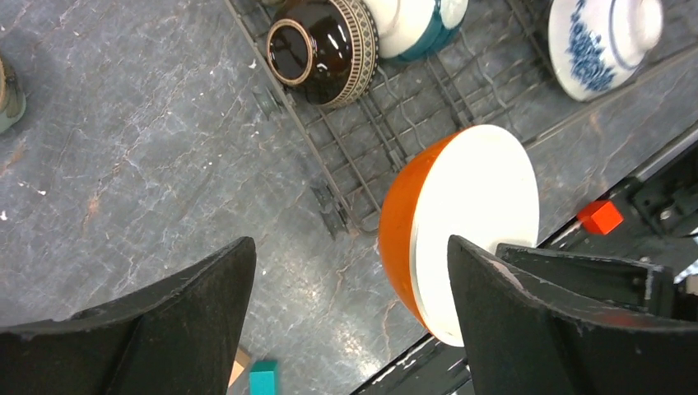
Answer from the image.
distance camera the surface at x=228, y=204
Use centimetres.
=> 38.6 centimetres.
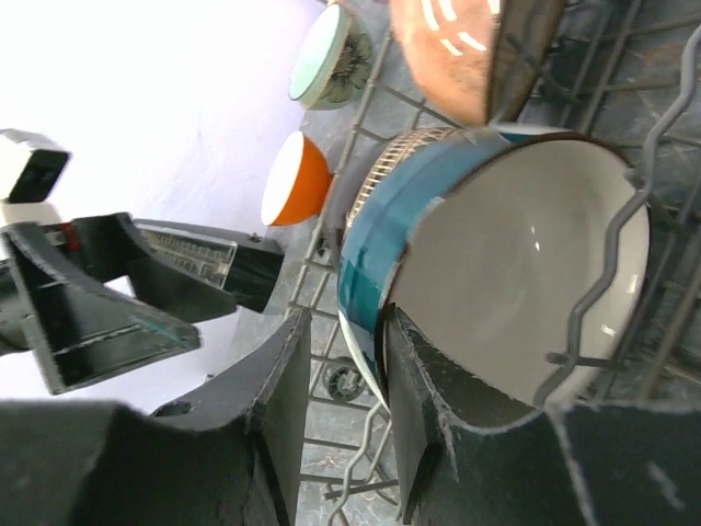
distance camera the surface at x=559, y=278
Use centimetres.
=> 18.7 centimetres.
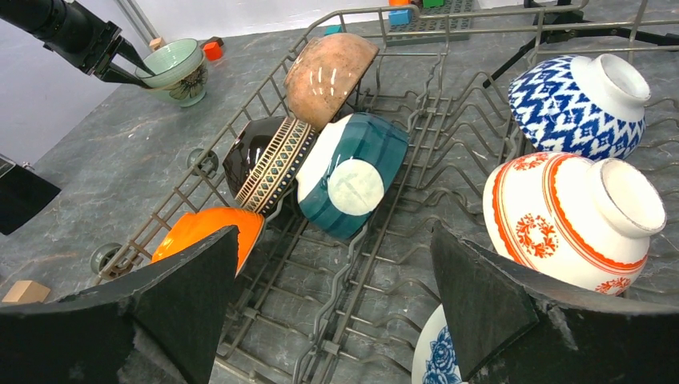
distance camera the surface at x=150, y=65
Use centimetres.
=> 58.5 centimetres.
